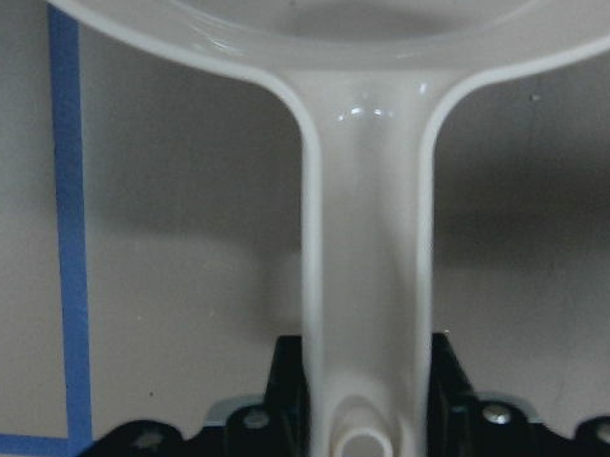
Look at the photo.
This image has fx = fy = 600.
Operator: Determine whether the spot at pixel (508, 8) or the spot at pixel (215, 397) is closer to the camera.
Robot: spot at pixel (508, 8)
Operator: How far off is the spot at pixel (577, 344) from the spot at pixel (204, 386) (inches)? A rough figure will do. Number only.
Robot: 6
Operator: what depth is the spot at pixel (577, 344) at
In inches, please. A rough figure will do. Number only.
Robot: 9
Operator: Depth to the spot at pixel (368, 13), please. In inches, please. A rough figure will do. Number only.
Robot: 7
